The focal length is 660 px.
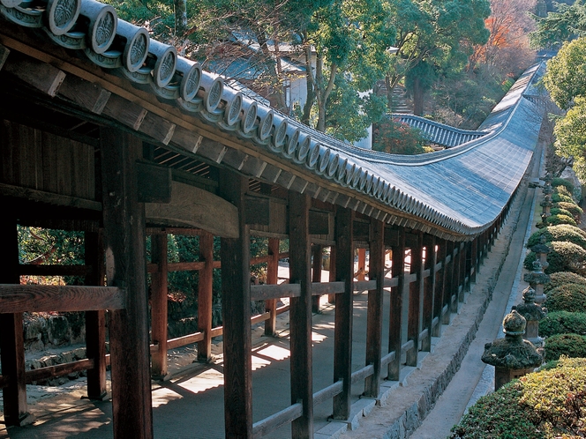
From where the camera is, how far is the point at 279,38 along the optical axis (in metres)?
15.2

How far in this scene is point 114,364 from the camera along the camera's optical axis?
143 inches

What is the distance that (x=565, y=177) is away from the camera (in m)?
39.1

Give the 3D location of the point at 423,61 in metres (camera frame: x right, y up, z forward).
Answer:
(7.96, 9.69, 40.25)

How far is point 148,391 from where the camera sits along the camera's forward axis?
12.1 ft

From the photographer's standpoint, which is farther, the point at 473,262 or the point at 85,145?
the point at 473,262

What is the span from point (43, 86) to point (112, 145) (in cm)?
120

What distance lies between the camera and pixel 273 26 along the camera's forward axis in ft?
47.5

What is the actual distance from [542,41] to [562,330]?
38950 millimetres

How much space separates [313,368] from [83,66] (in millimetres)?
7945

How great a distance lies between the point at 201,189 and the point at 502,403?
3081mm

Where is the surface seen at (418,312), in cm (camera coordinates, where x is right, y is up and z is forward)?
(199, -147, 1041)

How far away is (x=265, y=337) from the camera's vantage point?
39.2 ft

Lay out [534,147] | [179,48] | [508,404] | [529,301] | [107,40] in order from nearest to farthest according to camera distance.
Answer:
[107,40], [508,404], [529,301], [179,48], [534,147]

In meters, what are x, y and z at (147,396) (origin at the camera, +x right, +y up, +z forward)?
(-0.81, -0.99, 3.68)

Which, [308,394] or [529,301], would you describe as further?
[529,301]

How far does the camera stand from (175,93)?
2658 millimetres

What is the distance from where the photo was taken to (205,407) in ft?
24.8

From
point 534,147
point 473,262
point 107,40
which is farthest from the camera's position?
point 534,147

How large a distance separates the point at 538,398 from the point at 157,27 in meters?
9.04

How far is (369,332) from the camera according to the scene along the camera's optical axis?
8157 mm

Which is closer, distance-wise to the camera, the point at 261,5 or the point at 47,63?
the point at 47,63

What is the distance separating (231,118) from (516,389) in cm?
386
